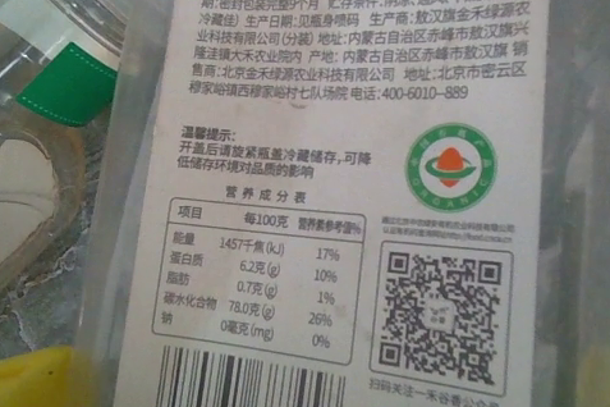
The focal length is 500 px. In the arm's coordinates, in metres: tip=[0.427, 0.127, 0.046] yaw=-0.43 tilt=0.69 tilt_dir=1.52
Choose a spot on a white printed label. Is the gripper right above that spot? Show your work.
White printed label: at (343, 199)
Spot straight below the gripper: (371, 348)
Gap right in the image ≈ 0.008 m (measured parallel to the ground, though from here the point appears left of the landing spot)
Gap up in the image ≈ 0.028 m
Image right, in the arm's axes = (cos(yaw), sin(yaw)) = (cos(-0.43), sin(-0.43)) = (0.909, -0.417)
Image up, in the arm's axes = (-sin(yaw), cos(yaw)) = (0.417, 0.909)
Move = gap right × image right + gap up × image up = 0.008 × (0.909, -0.417) + 0.028 × (0.417, 0.909) = (0.019, 0.022) m
Target = tip + move = (0.427, 0.127) + (0.019, 0.022) = (0.446, 0.149) m
Length of the move = √(0.019² + 0.022²) = 0.029 m
Lined up (within 0.02 m)? 0.029 ≥ 0.02, so no
